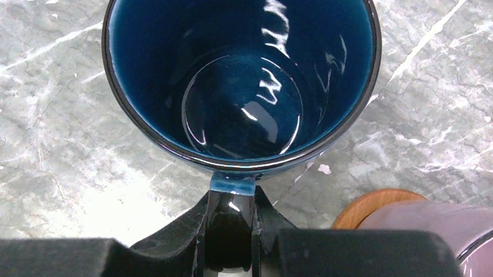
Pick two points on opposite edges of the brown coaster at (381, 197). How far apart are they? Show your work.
True size ≈ 5.4 cm
Edge pixels: (334, 222), (409, 191)
Size in the image = sqrt((409 - 334)^2 + (222 - 191)^2) = 81 px
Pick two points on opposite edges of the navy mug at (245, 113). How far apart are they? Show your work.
True size ≈ 7.1 cm
Edge pixels: (126, 113), (359, 113)
Size in the image = 359 - 126 = 233 px
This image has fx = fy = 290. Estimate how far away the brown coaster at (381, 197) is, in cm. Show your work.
Distance = focal length * true size / size in the image = 290 * 5.4 / 81 = 19.3 cm
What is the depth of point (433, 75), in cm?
19.6
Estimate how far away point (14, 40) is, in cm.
17.8
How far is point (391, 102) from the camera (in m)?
0.193
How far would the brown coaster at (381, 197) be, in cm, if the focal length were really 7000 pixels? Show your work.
Distance = focal length * true size / size in the image = 7000 * 5.4 / 81 = 466.7 cm
